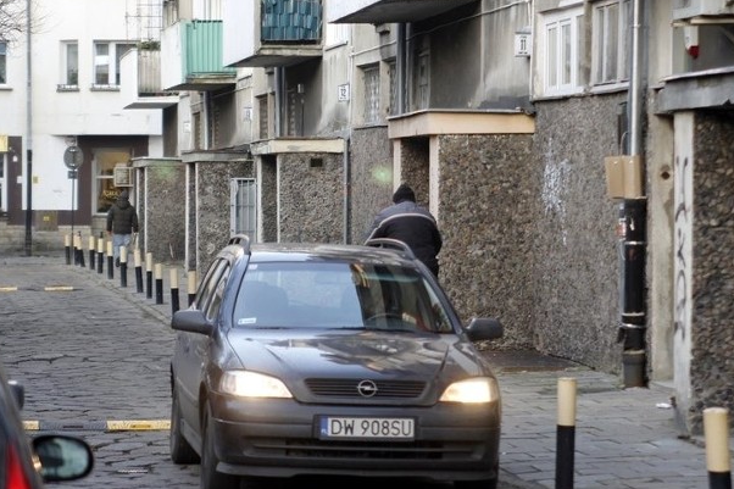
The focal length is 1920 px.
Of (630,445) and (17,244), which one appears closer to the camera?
(630,445)

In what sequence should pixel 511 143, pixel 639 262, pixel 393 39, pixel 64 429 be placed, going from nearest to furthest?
1. pixel 64 429
2. pixel 639 262
3. pixel 511 143
4. pixel 393 39

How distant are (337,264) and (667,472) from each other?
94.5 inches

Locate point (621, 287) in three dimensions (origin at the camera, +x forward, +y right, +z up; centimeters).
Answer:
(1773, 234, -39)

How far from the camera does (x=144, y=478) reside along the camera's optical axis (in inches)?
458

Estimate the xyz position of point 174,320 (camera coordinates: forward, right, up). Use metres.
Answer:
(11.10, -1.11, -0.44)

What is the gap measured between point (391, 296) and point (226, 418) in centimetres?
177

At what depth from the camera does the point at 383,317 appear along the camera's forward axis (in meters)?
11.5

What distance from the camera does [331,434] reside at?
1020 cm

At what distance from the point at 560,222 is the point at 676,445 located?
7.09m

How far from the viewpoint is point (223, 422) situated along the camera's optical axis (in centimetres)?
1028

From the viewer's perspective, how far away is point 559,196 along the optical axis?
20130 millimetres

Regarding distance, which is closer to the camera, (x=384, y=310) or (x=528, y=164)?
(x=384, y=310)

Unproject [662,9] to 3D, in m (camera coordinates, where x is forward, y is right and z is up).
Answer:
(17.53, 2.68, 2.13)

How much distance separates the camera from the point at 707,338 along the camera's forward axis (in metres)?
13.4

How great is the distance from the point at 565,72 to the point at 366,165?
8.80m

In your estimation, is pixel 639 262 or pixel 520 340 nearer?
pixel 639 262

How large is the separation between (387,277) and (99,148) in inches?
2022

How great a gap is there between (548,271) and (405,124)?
2.73m

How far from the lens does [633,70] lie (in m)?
17.6

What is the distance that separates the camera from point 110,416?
49.5 ft

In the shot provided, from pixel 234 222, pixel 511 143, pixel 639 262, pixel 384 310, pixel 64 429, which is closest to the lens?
pixel 384 310

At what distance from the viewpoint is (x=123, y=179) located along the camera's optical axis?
58139 millimetres
